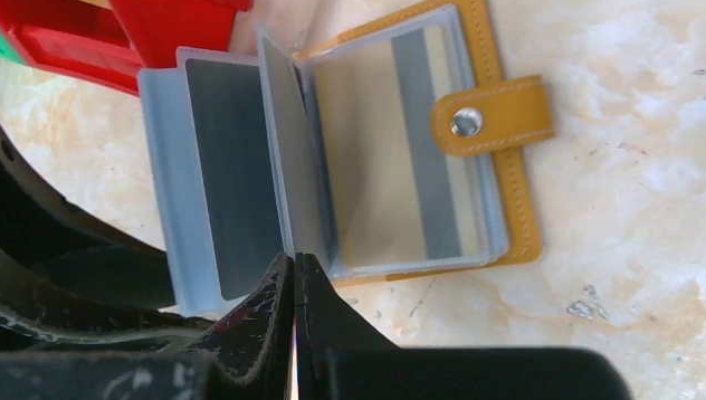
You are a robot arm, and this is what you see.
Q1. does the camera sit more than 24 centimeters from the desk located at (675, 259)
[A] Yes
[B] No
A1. B

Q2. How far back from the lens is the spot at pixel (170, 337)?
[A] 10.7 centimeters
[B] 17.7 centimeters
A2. B

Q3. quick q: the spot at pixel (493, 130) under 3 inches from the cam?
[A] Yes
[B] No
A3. B

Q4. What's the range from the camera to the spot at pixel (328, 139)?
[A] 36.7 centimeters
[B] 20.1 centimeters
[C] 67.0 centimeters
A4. B

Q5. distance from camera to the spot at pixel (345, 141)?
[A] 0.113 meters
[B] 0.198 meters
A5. B

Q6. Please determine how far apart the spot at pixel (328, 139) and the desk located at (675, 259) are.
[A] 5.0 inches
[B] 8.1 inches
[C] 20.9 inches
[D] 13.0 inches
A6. A

